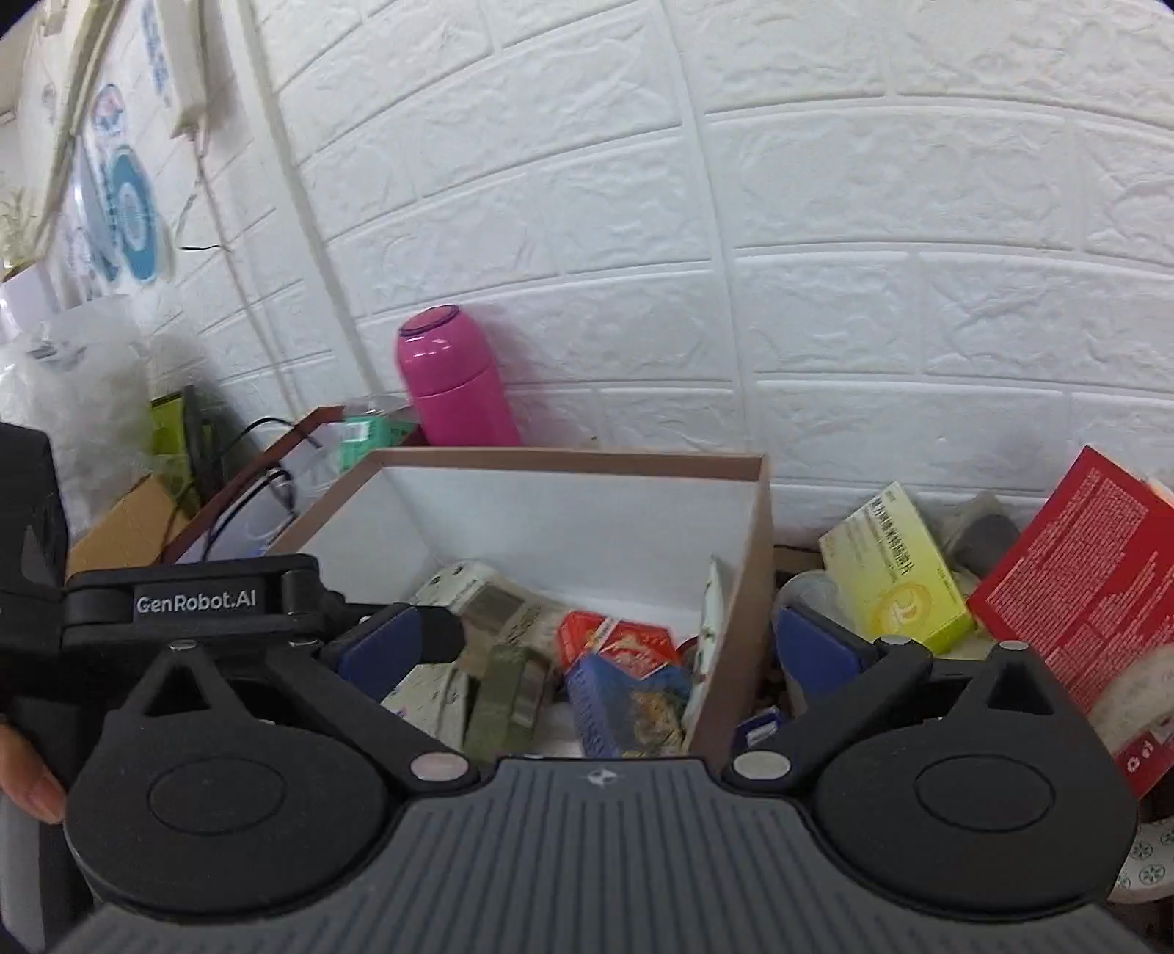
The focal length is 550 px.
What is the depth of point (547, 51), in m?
0.237
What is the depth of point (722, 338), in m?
0.306
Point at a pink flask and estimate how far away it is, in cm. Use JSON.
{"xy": [459, 382], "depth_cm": 34.0}
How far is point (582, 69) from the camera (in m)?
0.238
